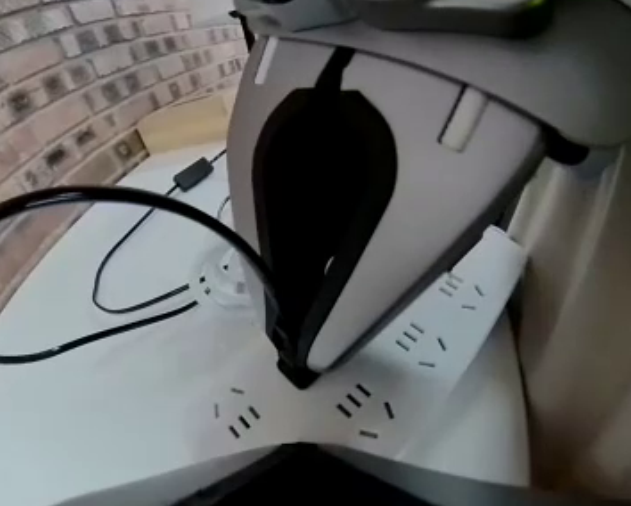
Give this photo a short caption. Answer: Gripper above a white power strip
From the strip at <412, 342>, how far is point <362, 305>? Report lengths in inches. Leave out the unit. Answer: 2.5
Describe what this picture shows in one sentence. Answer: A grey and black gripper is held over a white power strip on a white surface, with black cables to the left and a brick-patterned wall behind.
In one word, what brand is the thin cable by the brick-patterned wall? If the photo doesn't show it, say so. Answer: Unknown
